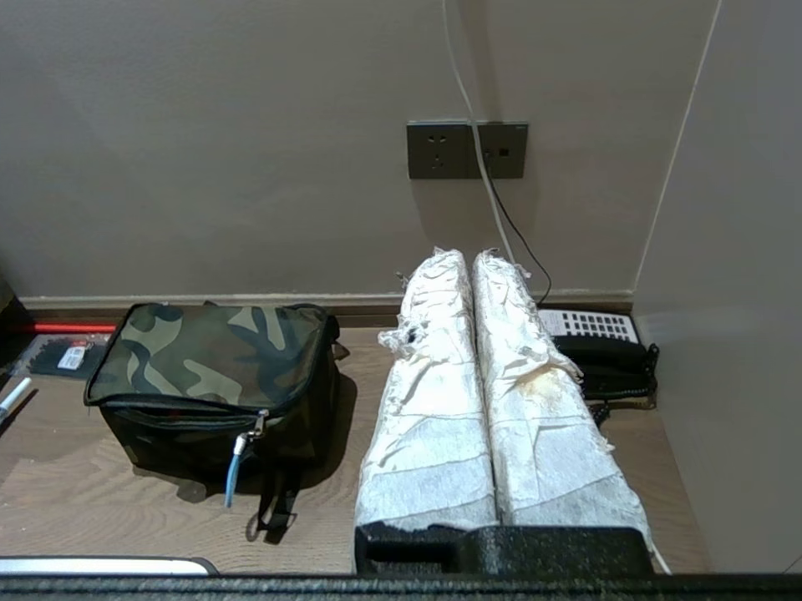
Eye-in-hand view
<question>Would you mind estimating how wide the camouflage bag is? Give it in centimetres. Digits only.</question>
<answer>35.5</answer>
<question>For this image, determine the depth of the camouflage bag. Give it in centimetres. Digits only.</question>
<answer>77.1</answer>
